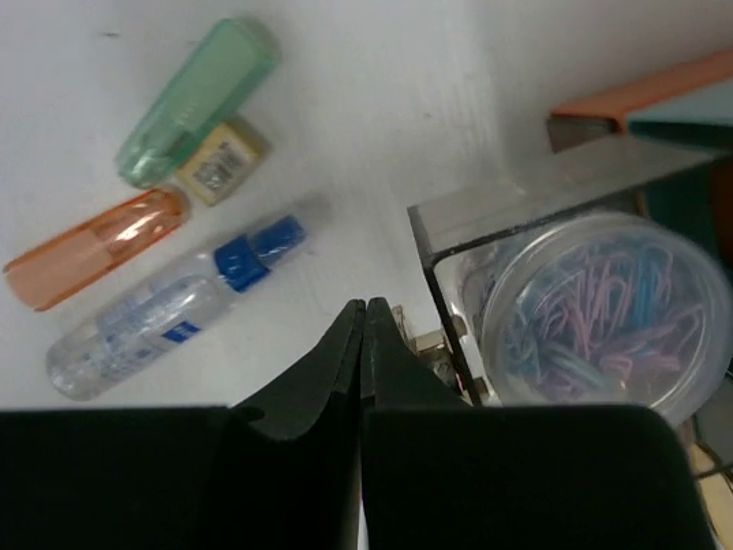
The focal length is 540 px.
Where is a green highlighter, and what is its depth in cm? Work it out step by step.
Position in the image: (238, 56)
Opposite edges: (134, 185), (259, 27)
Size in the image = √((259 − 134)² + (185 − 27)²) = 201 px
Real size ≈ 8.8 cm
Distance = focal length × real size ÷ size in the image = 540 × 8.8 ÷ 201 = 23.6 cm
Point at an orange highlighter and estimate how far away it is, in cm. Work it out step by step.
Position in the image: (82, 254)
Opposite edges: (15, 293), (182, 196)
Size in the image = √((182 − 15)² + (293 − 196)²) = 193 px
Real size ≈ 8.7 cm
Distance = focal length × real size ÷ size in the image = 540 × 8.7 ÷ 193 = 24.3 cm
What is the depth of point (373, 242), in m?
0.256
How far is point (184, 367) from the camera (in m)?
0.267
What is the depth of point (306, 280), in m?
0.259
